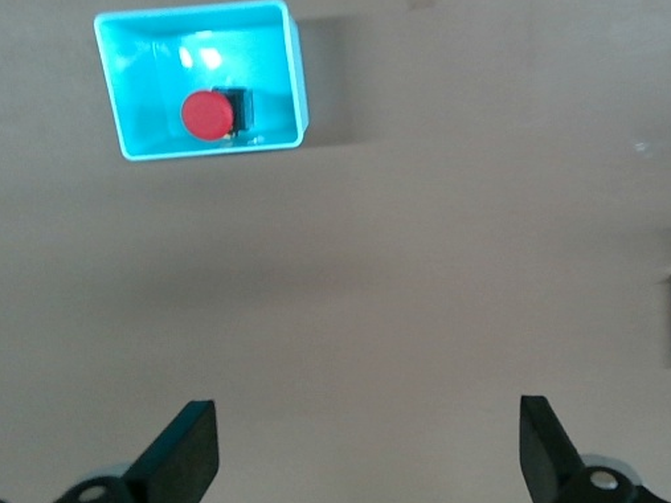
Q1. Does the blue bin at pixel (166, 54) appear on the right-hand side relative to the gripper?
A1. nope

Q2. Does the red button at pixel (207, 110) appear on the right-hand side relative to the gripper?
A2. nope

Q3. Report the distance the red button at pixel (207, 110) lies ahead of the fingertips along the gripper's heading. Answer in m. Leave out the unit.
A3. 0.23

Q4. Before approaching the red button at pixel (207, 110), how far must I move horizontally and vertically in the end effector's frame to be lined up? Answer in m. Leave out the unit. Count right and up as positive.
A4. (-0.14, 0.12)

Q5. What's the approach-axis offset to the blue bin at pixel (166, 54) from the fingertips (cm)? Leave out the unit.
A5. 30

